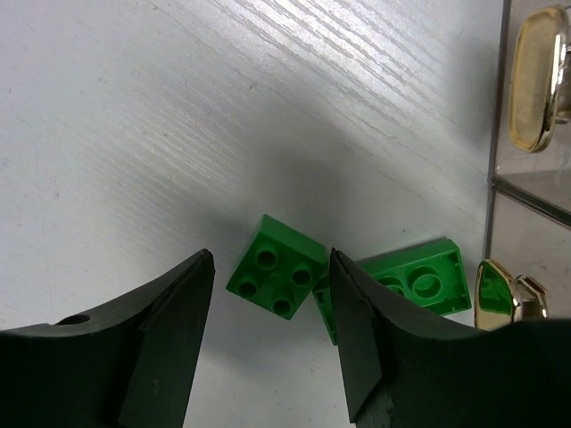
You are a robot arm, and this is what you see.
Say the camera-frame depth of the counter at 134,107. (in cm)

13.9 centimetres

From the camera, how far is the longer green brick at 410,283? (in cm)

15.1 centimetres

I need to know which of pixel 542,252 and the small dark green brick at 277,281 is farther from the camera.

The small dark green brick at 277,281

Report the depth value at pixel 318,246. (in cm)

15.4 centimetres

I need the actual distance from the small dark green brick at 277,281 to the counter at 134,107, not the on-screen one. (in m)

0.091 metres

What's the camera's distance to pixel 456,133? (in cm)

13.8 centimetres

